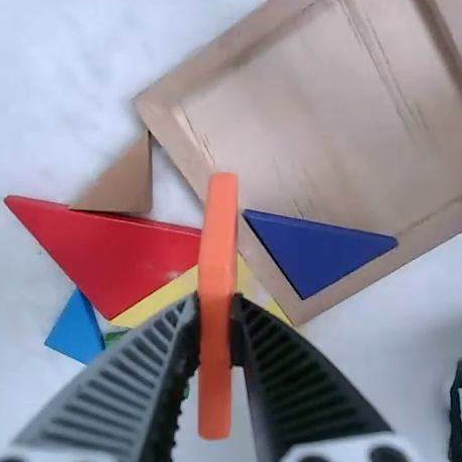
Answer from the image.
Treating the picture as a map oriented with south at the top, which is further south: the small light-blue triangle @ <75, 330> or the tan wooden triangle @ <121, 179>?
=> The tan wooden triangle.
Is the strip of image to the left of the square wooden tray @ <345, 108> wider than the strip to its right?
=> Yes.
Reading the picture as a north-up map, is the small light-blue triangle @ <75, 330> further south than the tan wooden triangle @ <121, 179>?
=> Yes.
